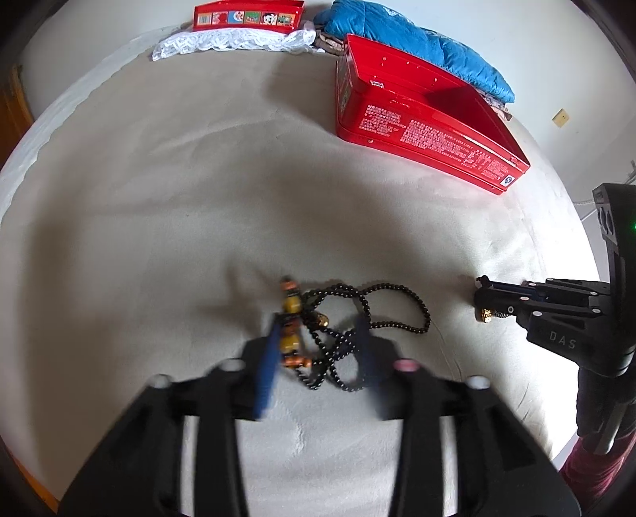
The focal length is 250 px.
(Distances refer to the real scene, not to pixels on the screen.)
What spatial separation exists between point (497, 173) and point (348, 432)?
31.0cm

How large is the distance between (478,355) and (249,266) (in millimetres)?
187

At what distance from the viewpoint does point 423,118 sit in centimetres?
18.4

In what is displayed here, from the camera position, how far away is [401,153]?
0.226 meters

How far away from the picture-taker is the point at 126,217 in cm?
13.9

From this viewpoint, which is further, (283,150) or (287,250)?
(283,150)

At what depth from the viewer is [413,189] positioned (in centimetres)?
21.1

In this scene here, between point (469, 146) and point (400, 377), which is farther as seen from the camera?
point (469, 146)

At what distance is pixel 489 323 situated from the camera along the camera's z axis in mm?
172

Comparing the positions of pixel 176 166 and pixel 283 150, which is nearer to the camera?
pixel 176 166

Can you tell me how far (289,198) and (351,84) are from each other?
0.123m

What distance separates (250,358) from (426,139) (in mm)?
240

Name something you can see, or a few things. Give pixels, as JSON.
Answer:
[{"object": "blue quilted cloth", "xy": [417, 43]}, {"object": "black bead necklace", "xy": [367, 310]}, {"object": "red lid", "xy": [247, 15]}]

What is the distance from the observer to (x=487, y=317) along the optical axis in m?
0.165

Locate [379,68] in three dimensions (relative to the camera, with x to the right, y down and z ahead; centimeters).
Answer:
(10.0, -32.5, 30.7)

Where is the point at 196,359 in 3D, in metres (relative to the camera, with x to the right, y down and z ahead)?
(-0.069, 0.055, 0.118)

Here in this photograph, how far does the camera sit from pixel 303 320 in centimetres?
14.0

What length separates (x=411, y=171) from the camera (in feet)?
0.731
